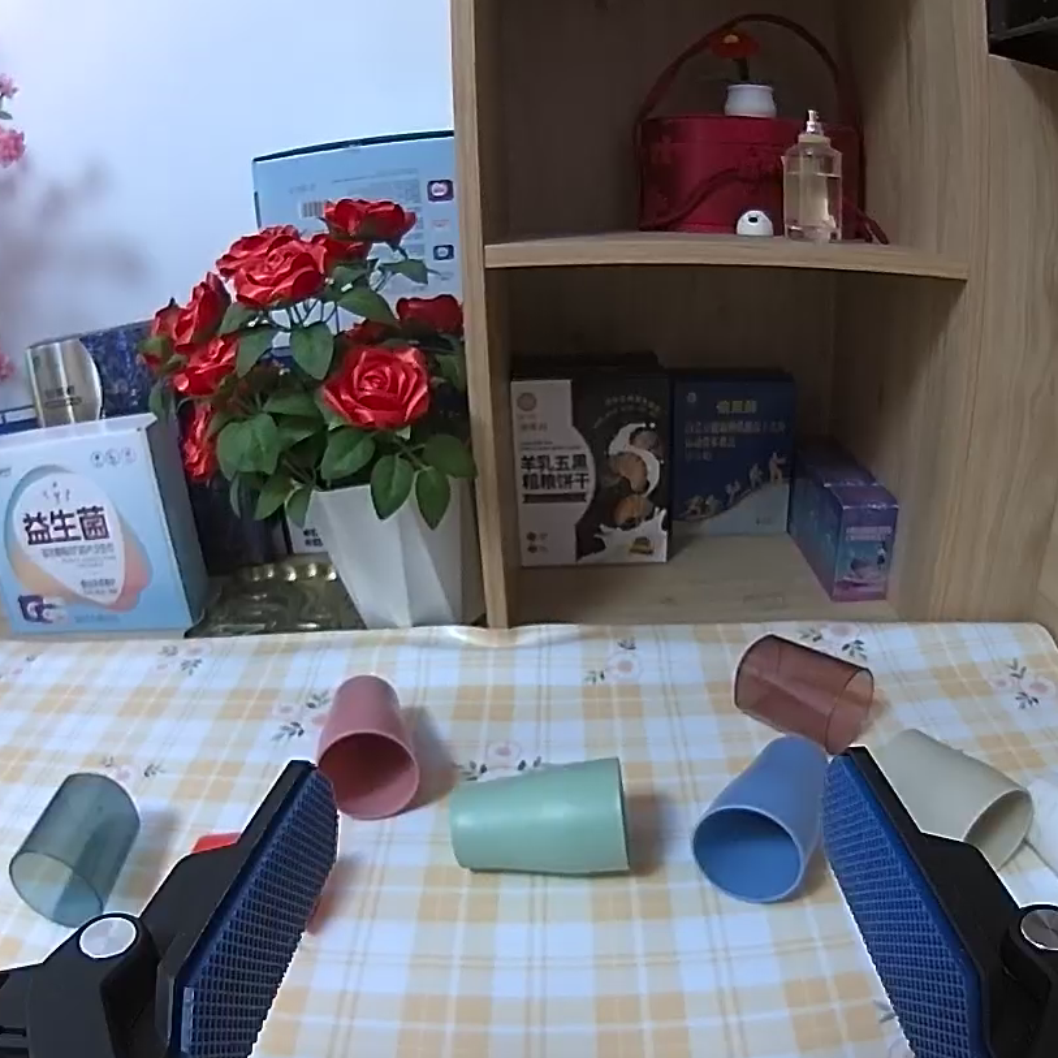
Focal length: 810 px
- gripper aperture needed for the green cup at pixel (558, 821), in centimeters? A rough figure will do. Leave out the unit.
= 6
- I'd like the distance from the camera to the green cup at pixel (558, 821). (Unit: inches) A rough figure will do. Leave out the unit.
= 18
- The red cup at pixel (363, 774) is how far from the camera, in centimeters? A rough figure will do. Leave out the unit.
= 55
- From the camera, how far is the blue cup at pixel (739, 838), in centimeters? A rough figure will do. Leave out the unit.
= 48
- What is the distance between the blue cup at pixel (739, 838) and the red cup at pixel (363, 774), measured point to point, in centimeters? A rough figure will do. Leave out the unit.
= 26
